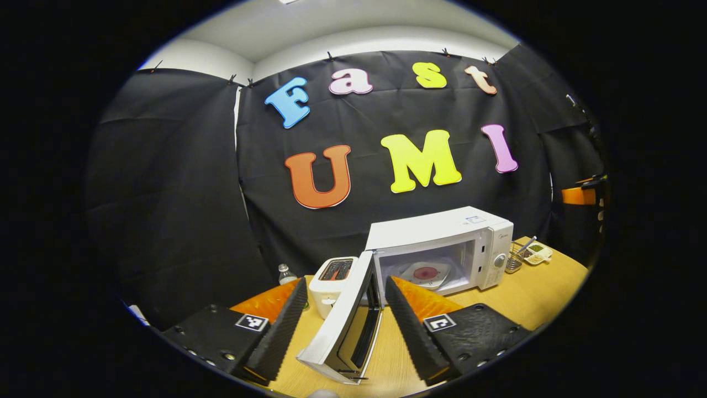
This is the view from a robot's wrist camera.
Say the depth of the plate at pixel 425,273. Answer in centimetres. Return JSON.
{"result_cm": 48.9}
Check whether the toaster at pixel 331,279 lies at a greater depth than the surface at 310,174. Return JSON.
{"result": false}
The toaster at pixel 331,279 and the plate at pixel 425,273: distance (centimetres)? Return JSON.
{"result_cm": 30.2}
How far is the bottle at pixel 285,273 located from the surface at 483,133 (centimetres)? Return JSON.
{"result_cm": 105.1}
